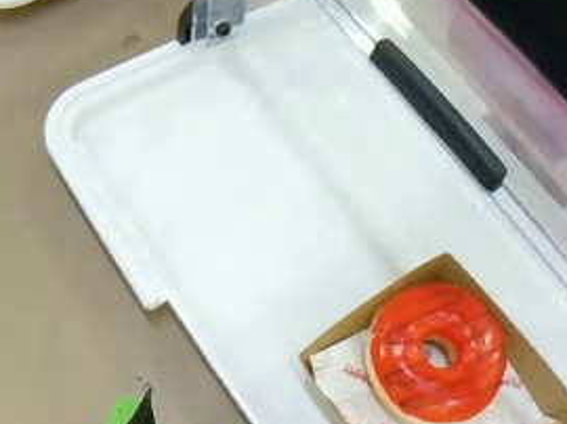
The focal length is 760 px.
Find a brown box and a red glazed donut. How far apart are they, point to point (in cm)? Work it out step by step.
Brown box: at (544, 385), depth ≈ 48.4 cm
Red glazed donut: at (446, 318), depth ≈ 47.9 cm
Difference in the image plane ≈ 8.3 cm
Depth difference = 48.4 - 47.9 = 0.5 cm
Total distance = sqrt(difference in the image plane^2 + depth difference^2) = sqrt(8.3^2 + 0.5^2) = 8.3 cm
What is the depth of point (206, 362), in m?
0.48
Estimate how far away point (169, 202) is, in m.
0.52
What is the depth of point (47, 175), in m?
0.52
